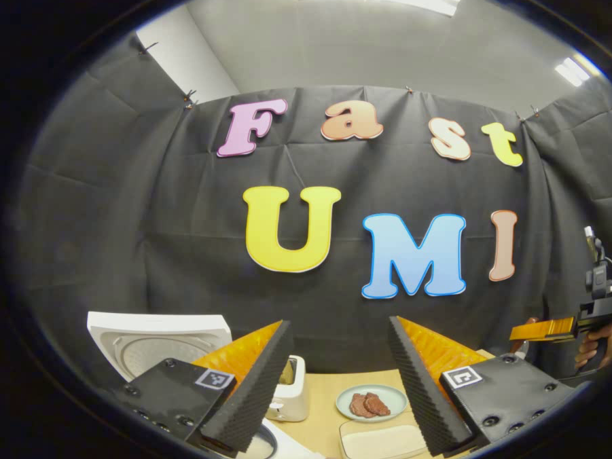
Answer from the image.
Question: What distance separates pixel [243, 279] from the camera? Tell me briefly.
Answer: Maybe 70.8 centimeters.

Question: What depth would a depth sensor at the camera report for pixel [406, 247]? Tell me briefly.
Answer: Approximately 63.1 centimeters.

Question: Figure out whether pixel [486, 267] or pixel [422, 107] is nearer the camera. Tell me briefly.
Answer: It looks like pixel [486, 267] is nearer.

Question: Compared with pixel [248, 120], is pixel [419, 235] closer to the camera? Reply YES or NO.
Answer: YES

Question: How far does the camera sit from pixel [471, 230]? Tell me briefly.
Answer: The depth is 58.0 centimeters.

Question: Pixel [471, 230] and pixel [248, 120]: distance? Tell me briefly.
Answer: They're about 104.9 centimeters apart.

